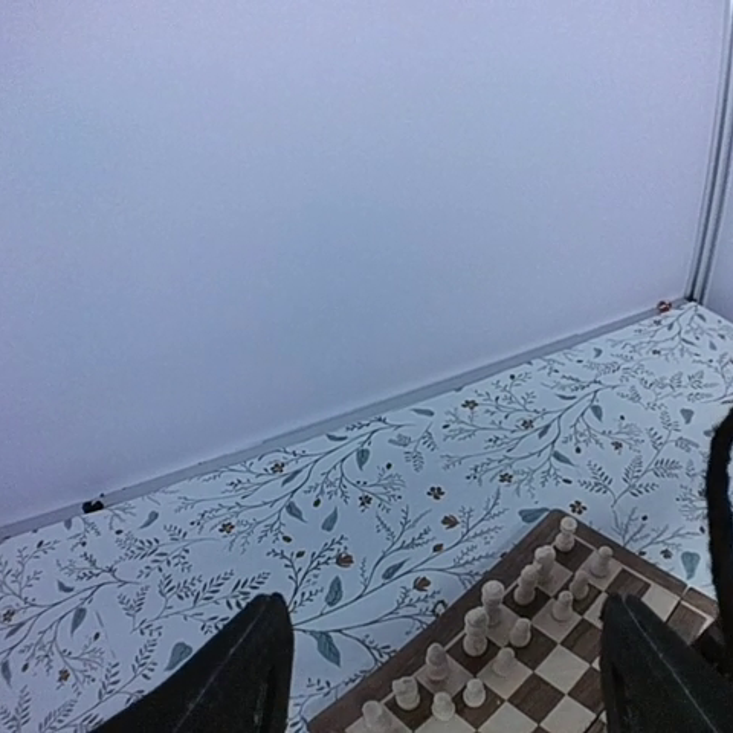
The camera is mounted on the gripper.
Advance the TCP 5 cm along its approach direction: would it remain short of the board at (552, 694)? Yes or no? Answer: Yes.
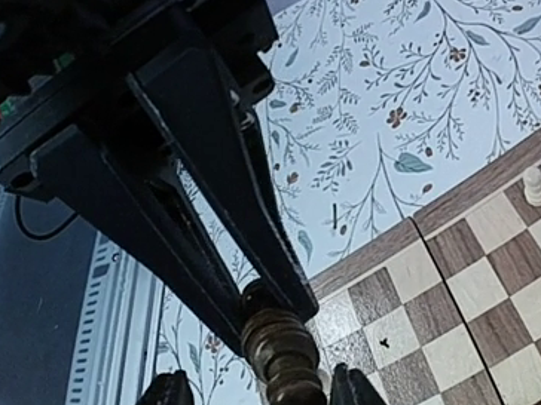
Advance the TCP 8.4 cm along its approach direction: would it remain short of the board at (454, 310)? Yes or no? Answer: Yes.
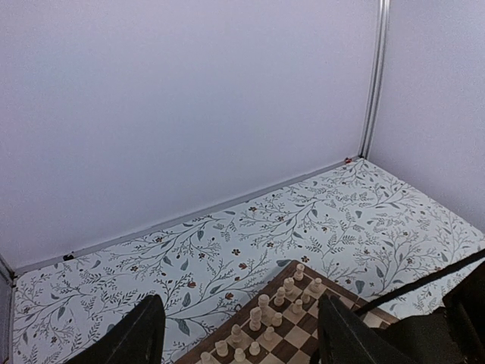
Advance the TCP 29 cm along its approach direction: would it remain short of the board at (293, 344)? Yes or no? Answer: No.
